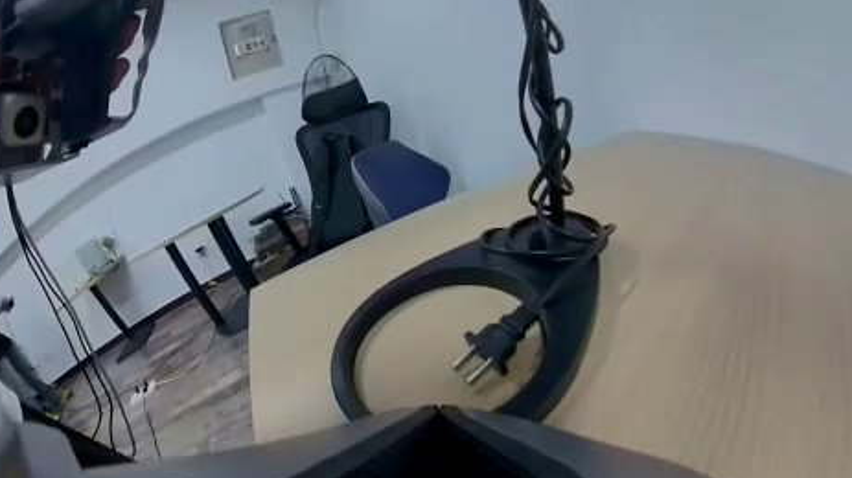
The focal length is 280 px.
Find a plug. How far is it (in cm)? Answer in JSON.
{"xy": [499, 339], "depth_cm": 13.7}
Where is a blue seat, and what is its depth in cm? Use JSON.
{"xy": [396, 179], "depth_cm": 81.4}
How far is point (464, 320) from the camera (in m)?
0.180
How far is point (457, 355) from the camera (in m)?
0.157
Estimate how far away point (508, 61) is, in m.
0.920
